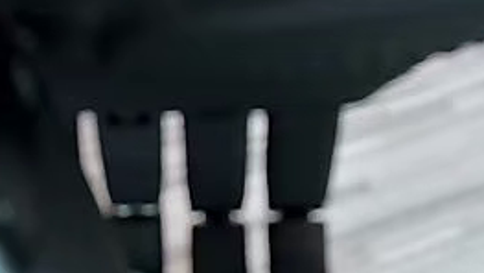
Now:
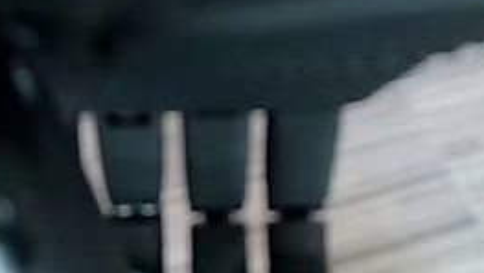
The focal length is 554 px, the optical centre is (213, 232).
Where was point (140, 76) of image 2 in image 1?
on the gripper
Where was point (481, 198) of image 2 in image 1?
out of view
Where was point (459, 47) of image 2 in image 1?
on the gripper
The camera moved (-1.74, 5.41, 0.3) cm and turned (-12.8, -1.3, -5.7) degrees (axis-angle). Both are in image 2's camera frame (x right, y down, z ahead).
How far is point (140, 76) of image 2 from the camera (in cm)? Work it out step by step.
Match in image 1: it moves with the camera, so can't triangulate
Depth by eye ≈ 7.0 cm
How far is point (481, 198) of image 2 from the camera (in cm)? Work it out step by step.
Match in image 1: out of view, so can't triangulate
Depth by eye ≈ 65.7 cm
